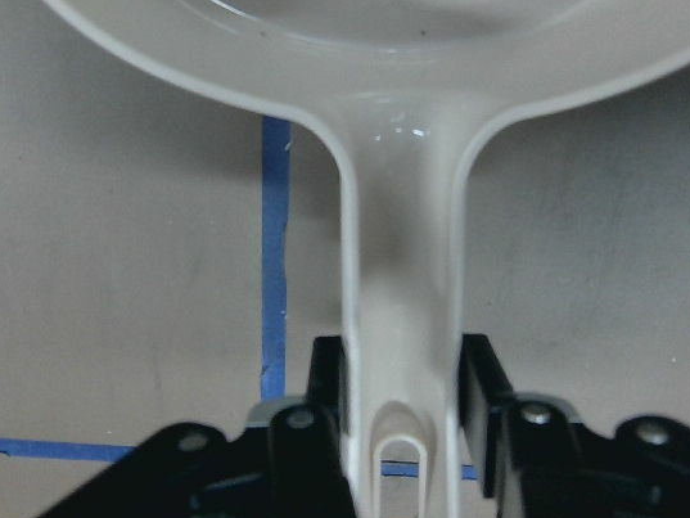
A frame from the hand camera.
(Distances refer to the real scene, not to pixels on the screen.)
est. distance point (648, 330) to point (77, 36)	24.3 cm
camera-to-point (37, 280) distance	23.9 cm
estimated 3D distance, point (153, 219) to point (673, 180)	19.5 cm
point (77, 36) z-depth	20.1 cm
